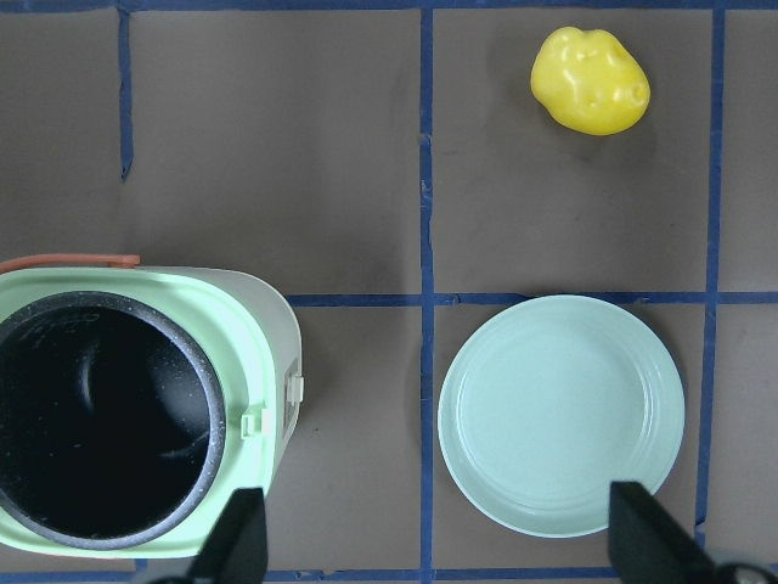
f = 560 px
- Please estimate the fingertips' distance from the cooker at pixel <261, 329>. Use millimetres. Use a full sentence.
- The cooker at pixel <261, 329> is located 180 mm from the end effector's fingertips.
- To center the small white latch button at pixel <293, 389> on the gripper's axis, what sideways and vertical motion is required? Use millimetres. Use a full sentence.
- It's 78 mm left and 27 mm down in the gripper's frame.
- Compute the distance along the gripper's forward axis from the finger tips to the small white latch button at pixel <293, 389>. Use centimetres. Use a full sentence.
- The approach-axis offset between the TCP and the small white latch button at pixel <293, 389> is 21.5 cm.
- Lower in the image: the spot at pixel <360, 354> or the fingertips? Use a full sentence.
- In the image, the fingertips appear lower than the spot at pixel <360, 354>.
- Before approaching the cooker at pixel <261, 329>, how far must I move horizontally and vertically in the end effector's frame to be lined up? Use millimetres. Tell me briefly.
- Go 85 mm left and 24 mm up.
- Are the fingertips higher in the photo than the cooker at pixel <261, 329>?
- No.
